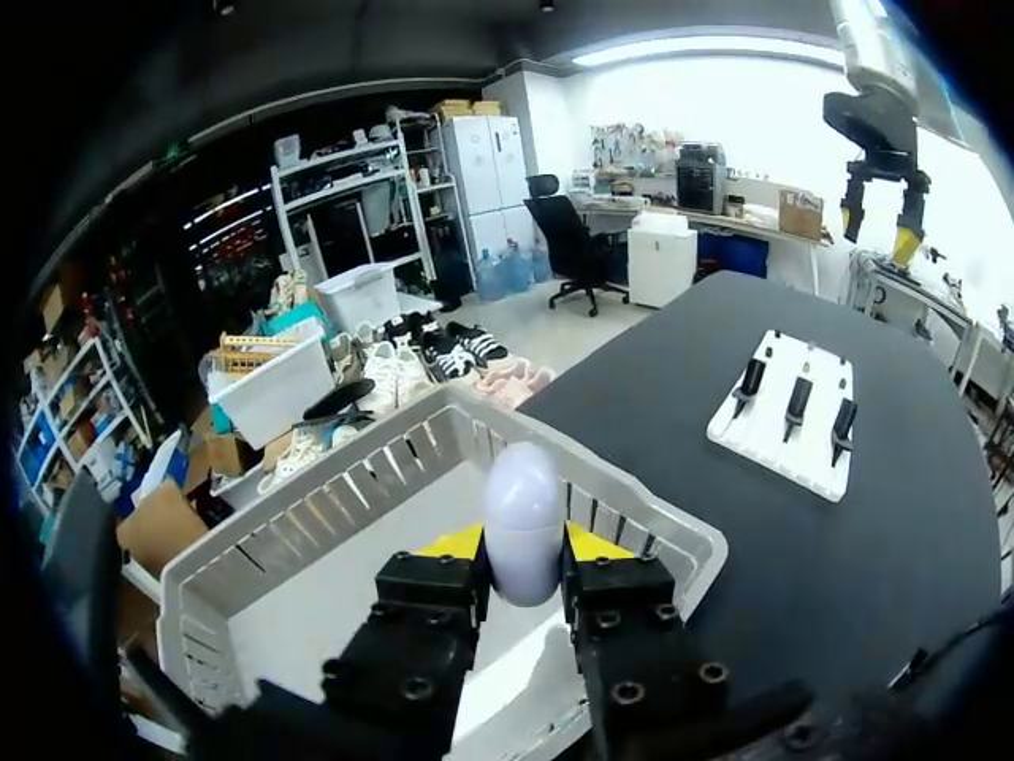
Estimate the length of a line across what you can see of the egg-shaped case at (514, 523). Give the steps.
Real span ≈ 2.2 cm
Endpoints: (484, 523), (563, 523)
Span in pixels = 563 − 484 = 79 px
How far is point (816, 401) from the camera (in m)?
0.287
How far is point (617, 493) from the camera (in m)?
0.173
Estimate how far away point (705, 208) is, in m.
2.176
